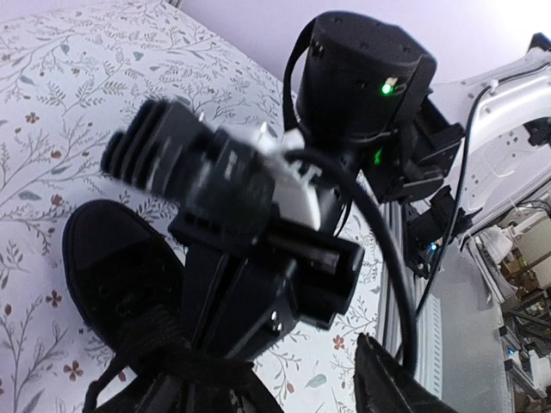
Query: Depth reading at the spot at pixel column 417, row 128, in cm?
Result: 19.5 centimetres.
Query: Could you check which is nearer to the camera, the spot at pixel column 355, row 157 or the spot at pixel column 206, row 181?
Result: The spot at pixel column 206, row 181.
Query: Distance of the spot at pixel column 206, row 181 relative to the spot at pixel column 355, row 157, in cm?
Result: 12.8 centimetres.
